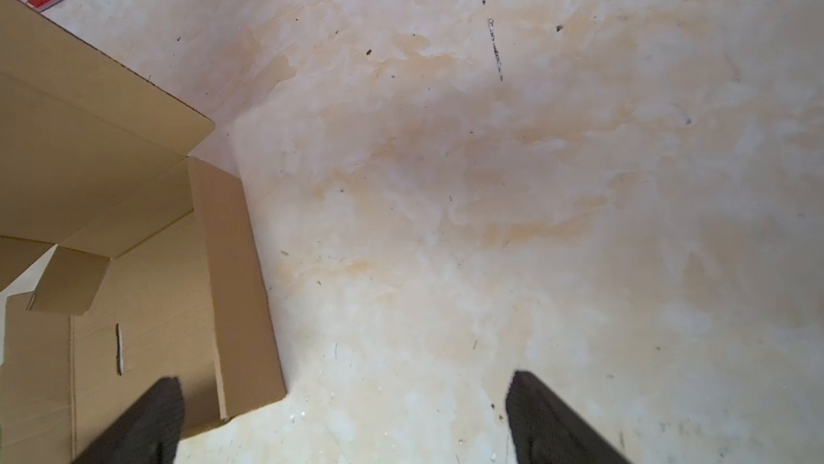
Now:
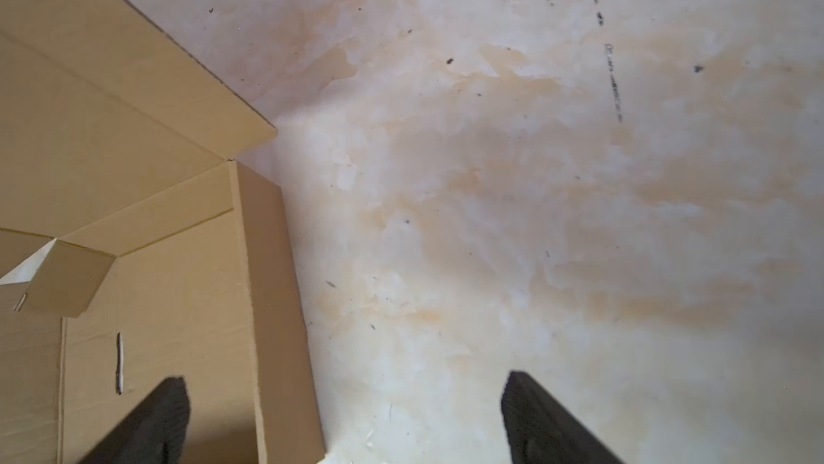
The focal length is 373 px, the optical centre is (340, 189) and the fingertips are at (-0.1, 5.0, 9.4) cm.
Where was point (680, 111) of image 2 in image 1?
[546, 65]
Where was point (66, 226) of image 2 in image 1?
[63, 232]
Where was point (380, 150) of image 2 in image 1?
[318, 134]
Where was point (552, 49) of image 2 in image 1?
[447, 30]
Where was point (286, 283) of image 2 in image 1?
[247, 259]
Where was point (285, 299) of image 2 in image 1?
[243, 268]
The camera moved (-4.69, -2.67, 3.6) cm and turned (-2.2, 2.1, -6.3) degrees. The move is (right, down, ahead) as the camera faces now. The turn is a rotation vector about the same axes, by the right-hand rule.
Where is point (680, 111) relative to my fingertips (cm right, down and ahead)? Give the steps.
Same point in image 1: (546, 65)
Lens distortion: small
Corrected for the turn = (546, 65) rotated by (2.2, -2.1, 6.3) degrees = (544, 74)
Parallax in x = 544 - 680 = -136 px
Pixels from centre = 544 - 340 = 204 px
Depth = (focal length * move right - pixels from centre * move ahead) / parallax = (373 * (-4.69) - 204 * 3.6) / (-136) = (-1749.37 - 734.4) / (-136) = -2483.77 / (-136) = 18.3 cm
Right of the camera: about 16.7 cm
Down from the camera: about -3.6 cm
Offset = (right, down, depth) - fingertips = (16.7, -3.6, 18.3) - (-0.1, 5.0, 9.4) = (16.8, -8.6, 8.9) cm
Between the fingers? no
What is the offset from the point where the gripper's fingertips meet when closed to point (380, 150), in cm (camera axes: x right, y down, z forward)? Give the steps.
Same point in image 1: (318, 134)
Lens distortion: small
Corrected for the turn = (318, 134) rotated by (2.2, -2.1, 6.3) degrees = (311, 116)
Parallax in x = 311 - 380 = -69 px
Pixels from centre = 311 - 340 = -29 px
Depth = (focal length * move right - pixels from centre * move ahead) / parallax = (373 * (-4.69) - (-29) * 3.6) / (-69) = (-1749.37 - (-104.4)) / (-69) = -1644.97 / (-69) = 23.8 cm
Right of the camera = (x - centre x) * depth / focal length = (380 - 340) * 23.8 / 373 = 2.6 cm
Down from the camera = (y - centre y) * depth / focal length = (150 - 189) * 23.8 / 373 = -2.5 cm
Offset = (right, down, depth) - fingertips = (2.6, -2.5, 23.8) - (-0.1, 5.0, 9.4) = (2.7, -7.5, 14.4) cm
Between the fingers? no
